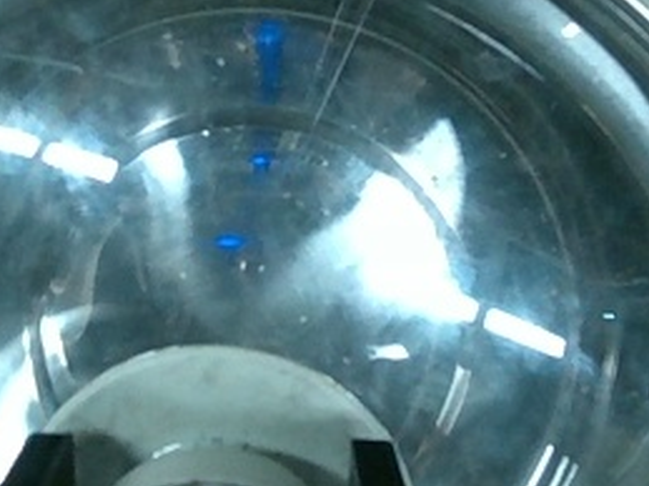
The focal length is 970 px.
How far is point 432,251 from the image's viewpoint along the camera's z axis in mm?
280

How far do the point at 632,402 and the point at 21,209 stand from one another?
0.16m

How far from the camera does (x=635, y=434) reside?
0.24m

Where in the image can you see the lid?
[214,171]

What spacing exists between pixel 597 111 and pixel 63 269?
15.0 cm

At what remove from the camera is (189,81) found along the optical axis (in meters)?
0.25

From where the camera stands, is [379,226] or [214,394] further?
[379,226]

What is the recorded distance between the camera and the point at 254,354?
18.1cm

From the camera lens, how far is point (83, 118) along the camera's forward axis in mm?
248

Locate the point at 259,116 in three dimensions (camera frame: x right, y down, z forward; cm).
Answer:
(-1.8, -3.5, 26.8)

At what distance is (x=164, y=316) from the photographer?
0.949 ft

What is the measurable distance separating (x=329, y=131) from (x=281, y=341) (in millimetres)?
67

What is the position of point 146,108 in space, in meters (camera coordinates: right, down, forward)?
(-0.048, -0.036, 0.257)

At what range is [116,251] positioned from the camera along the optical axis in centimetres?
28.0

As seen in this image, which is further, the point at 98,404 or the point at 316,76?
the point at 316,76

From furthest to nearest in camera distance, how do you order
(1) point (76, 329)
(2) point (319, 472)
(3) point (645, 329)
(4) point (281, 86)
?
(1) point (76, 329), (4) point (281, 86), (3) point (645, 329), (2) point (319, 472)

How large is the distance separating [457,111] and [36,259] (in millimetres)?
121

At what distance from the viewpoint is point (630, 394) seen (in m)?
0.25
